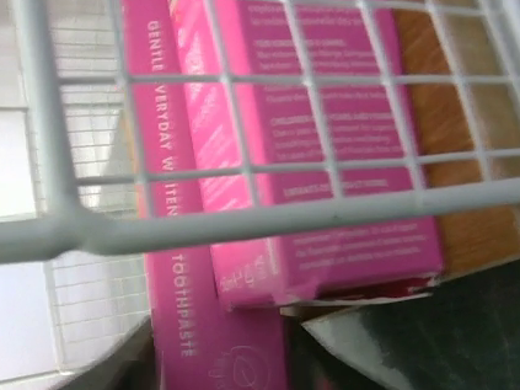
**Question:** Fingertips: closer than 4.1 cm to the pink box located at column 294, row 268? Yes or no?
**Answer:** no

